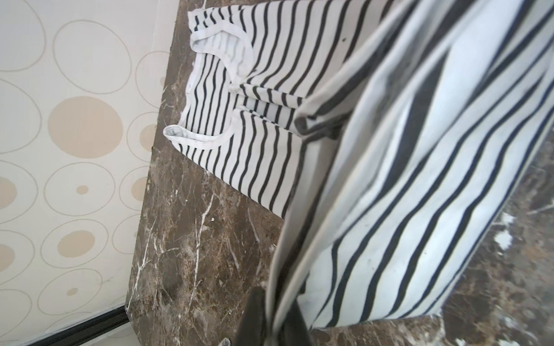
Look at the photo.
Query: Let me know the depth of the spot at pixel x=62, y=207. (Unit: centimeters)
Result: About 39.9 cm.
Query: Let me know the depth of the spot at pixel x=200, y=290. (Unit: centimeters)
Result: About 34.3 cm.
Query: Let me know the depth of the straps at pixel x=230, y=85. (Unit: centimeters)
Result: About 29.3 cm.
